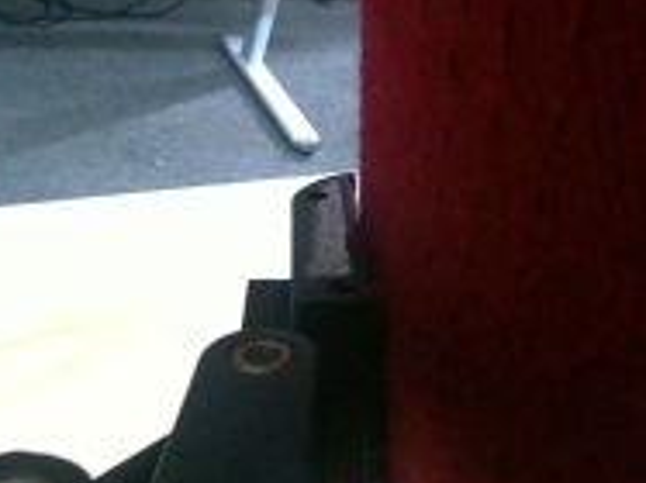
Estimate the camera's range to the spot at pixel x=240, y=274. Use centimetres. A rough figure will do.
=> 45 cm from the camera.
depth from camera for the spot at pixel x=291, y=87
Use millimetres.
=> The depth is 1905 mm.
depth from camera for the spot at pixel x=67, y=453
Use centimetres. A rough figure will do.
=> Approximately 33 cm.
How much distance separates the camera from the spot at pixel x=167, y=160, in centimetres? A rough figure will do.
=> Depth: 156 cm.
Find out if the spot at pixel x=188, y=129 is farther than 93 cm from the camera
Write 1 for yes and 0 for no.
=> 1
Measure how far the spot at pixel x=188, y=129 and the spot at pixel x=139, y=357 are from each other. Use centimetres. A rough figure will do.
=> Roughly 134 cm.
